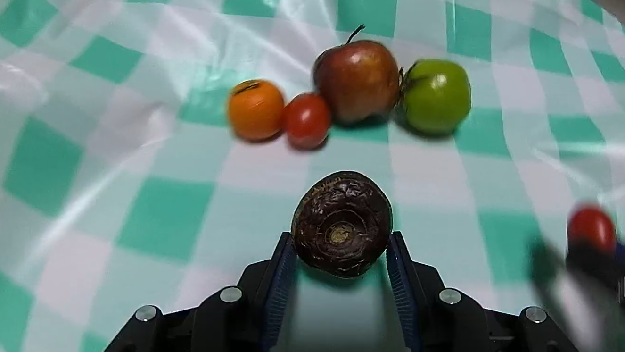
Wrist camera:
Prompt: If the arm must stay on the far side of the dark fruit at pixel [342, 223] from the green apple, which side of the dark fruit at pixel [342, 223] should it be on, left or right?
Response: left

Prompt: With pixel x growing to the right, is the x of the green apple minus the x of the dark fruit at pixel [342, 223] negative or positive?
Response: positive

Prompt: If a banner gradually covered the image from the bottom up, which of the dark fruit at pixel [342, 223] or the green apple would be hidden first?
Response: the dark fruit

Prompt: If this were one lens of a stereo pair, which would show the larger disparity between left and right images: the green apple or the dark fruit at pixel [342, 223]?
Response: the dark fruit

